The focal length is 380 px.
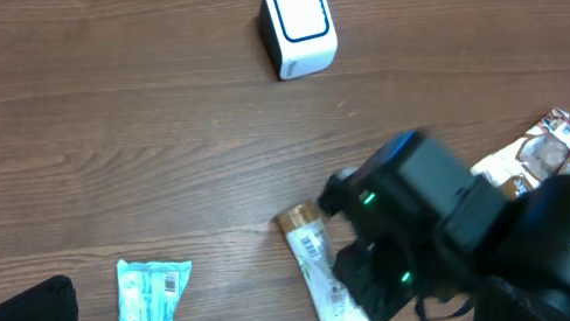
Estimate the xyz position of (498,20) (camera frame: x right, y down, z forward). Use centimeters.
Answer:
(39.6, -26.1, 72.0)

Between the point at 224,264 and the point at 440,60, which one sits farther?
the point at 440,60

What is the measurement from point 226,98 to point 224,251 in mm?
218

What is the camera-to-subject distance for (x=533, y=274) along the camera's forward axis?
0.649 ft

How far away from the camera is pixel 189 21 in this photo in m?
0.580

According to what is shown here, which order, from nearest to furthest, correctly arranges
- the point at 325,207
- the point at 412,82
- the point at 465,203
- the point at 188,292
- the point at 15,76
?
the point at 465,203 → the point at 325,207 → the point at 188,292 → the point at 15,76 → the point at 412,82

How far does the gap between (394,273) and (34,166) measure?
44.5 cm

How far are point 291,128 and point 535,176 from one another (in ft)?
1.263

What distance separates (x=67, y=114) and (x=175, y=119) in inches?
5.63

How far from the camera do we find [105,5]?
1.833ft

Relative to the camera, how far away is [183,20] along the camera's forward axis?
579mm

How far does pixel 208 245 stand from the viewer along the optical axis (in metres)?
0.482

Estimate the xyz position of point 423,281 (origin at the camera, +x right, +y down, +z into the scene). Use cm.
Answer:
(10.2, 9.0, 28.4)

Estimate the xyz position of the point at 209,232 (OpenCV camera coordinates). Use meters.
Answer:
(-0.098, 0.094, 0.487)

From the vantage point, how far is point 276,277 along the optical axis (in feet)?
1.600

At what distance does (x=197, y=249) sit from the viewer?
1.569ft

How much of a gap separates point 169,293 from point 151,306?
0.024 metres

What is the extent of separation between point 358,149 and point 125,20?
0.398 meters

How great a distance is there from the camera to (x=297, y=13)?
1.743 feet

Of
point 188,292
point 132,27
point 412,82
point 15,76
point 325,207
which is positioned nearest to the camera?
point 325,207

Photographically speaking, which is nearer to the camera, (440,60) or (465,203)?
(465,203)

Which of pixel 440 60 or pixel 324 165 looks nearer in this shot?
pixel 324 165

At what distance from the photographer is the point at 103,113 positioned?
1.662ft
